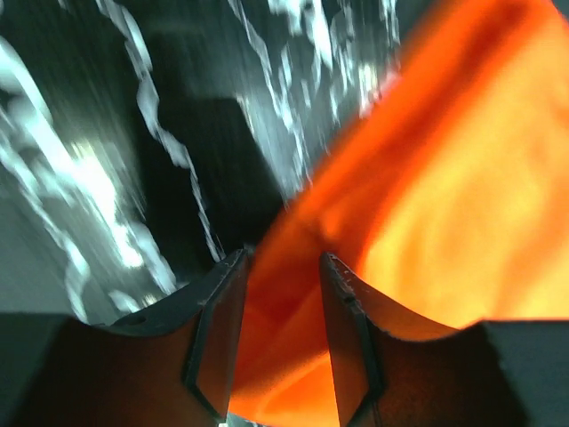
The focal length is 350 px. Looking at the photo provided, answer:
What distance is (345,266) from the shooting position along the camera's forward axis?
0.417ft

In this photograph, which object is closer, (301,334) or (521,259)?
(301,334)

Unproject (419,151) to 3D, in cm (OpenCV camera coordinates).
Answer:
(5.7, -2.8, 14.9)

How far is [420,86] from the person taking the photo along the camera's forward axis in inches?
5.65

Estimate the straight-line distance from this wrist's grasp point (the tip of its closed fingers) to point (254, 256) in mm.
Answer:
13

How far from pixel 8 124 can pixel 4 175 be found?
0.68 inches

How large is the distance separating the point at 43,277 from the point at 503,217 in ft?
0.675

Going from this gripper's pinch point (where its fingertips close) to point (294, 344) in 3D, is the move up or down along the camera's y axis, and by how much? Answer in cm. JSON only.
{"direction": "down", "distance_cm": 3.7}

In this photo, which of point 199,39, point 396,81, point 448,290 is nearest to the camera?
point 199,39

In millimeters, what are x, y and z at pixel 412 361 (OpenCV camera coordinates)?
(18, 21, 50)

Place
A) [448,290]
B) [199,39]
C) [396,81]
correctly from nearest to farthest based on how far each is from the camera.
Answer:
[199,39] → [396,81] → [448,290]

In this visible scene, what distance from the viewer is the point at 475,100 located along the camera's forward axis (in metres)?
0.145

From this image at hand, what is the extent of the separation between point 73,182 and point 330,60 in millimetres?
104

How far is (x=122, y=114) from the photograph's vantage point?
0.117 m

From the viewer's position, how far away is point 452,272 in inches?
6.87

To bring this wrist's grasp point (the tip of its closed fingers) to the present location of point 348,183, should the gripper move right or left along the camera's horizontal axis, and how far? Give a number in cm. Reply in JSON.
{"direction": "right", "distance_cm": 2.9}

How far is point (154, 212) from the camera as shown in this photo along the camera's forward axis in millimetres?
133

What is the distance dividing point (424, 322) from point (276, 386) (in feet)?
0.320

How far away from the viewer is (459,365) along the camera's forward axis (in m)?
0.043

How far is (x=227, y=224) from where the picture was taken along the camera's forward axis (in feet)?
0.473

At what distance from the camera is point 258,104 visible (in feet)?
0.424

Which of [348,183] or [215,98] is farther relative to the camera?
[348,183]

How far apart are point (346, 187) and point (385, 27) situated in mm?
64

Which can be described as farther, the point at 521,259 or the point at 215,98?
the point at 521,259

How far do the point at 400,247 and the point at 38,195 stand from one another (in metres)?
0.146

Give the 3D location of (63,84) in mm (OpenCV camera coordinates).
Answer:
(-70, -42, 109)

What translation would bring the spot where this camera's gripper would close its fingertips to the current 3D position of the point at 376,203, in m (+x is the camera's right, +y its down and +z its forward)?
(0.041, -0.025, 0.002)
